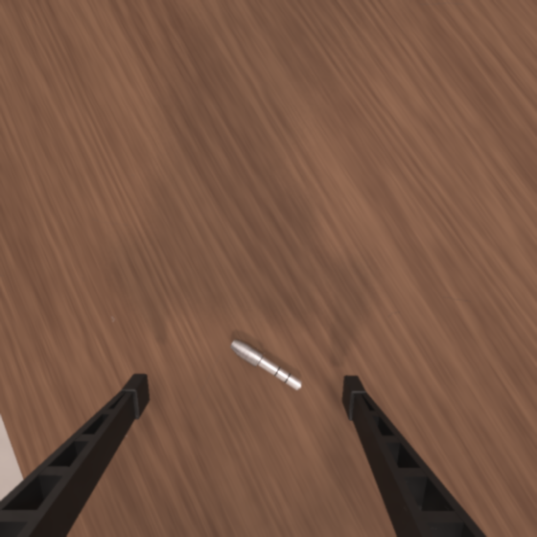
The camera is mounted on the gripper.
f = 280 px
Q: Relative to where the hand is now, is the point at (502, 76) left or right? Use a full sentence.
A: From the hand's current position, the point at (502, 76) is to the right.
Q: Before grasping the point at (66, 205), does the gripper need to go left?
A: yes
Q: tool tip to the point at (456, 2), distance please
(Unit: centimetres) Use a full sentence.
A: The distance from the fingertips to the point at (456, 2) is 29.3 cm.
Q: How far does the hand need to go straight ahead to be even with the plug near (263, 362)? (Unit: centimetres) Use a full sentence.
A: Looking down the gripper's axis, the fingertips are behind the plug near (263, 362) by 2.2 cm.
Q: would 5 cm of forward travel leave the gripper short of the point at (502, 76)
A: yes
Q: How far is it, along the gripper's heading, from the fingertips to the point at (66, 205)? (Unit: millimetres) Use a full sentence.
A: The gripper's remaining advance to be level with the point at (66, 205) is 86 mm.
